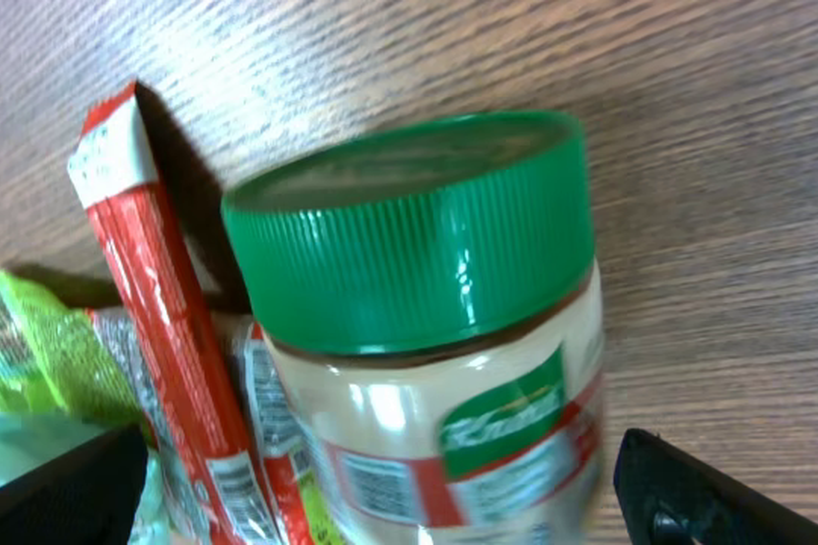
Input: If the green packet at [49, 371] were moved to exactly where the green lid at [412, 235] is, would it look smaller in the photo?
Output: no
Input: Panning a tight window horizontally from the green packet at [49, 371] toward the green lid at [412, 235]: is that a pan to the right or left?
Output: right
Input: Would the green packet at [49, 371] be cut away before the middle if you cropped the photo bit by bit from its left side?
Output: yes
